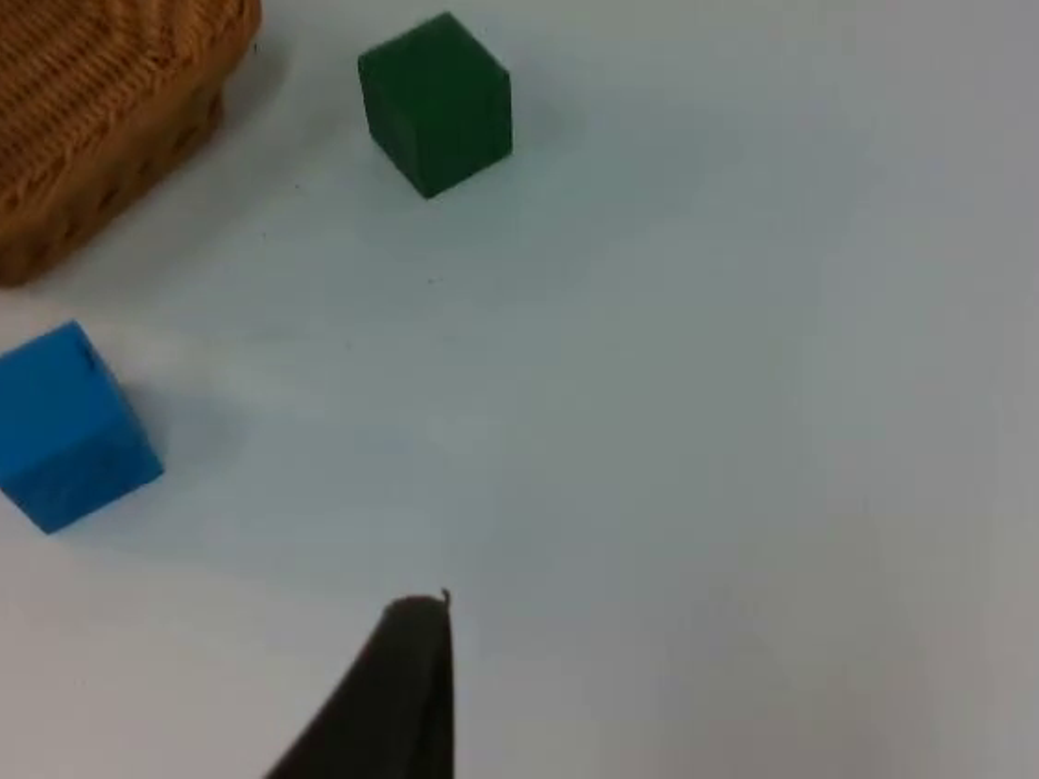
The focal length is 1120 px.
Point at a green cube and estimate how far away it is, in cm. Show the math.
Location: (436, 100)
Edges: (404, 34), (475, 173)
Apparent size = sqrt((475 - 404)**2 + (173 - 34)**2) = 156 px
Physical size ~ 6.8 cm
Distance = focal length * physical size / apparent size = 1120 * 6.8 / 156 = 48.8 cm
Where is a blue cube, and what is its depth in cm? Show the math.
Location: (56, 427)
Edges: (16, 350), (96, 509)
Apparent size = sqrt((96 - 16)**2 + (509 - 350)**2) = 178 px
Physical size ~ 6.6 cm
Distance = focal length * physical size / apparent size = 1120 * 6.6 / 178 = 41.5 cm
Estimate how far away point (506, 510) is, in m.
0.430
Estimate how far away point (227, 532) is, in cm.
43.0
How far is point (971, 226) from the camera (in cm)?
49.1
